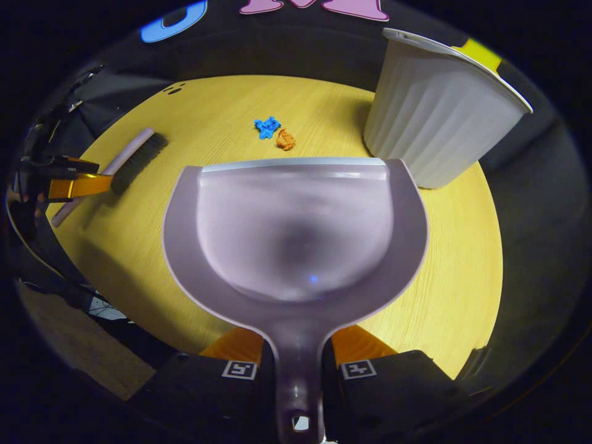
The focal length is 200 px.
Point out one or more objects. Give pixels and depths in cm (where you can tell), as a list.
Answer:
- broom (116,169)
- lilac dustpan (296,228): 16.2 cm
- white ribbed garbage bin (431,123): 15.7 cm

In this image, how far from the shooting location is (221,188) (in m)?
0.170

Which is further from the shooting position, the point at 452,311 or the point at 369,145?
the point at 369,145

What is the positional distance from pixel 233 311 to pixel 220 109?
1.463ft

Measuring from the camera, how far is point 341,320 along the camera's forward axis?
107mm

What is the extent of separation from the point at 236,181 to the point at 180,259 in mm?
90

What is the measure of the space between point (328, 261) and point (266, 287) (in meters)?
0.055

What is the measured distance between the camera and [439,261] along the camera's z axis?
0.209m

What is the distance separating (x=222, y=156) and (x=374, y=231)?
0.252m

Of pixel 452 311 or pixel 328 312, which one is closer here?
pixel 328 312

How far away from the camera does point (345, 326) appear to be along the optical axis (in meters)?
0.103

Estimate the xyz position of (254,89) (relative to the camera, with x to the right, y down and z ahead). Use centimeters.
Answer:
(-10.8, -39.8, 40.1)

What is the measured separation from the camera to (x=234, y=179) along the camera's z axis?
0.169m

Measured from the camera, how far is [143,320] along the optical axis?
16.4 cm

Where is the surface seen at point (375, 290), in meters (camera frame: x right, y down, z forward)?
(0.055, 0.054, 0.122)

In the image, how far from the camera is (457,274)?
200 mm

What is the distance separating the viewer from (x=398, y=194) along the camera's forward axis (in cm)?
15.5
